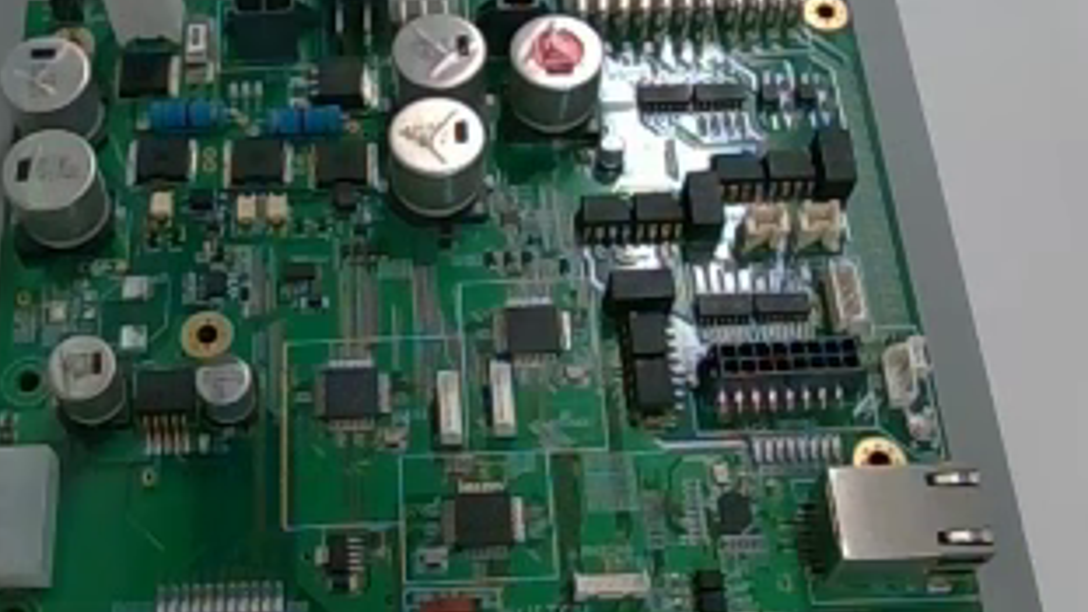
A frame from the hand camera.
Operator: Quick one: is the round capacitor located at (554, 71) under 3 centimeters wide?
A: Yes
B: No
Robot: A
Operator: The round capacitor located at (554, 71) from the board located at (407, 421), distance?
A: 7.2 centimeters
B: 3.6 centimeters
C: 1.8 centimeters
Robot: A
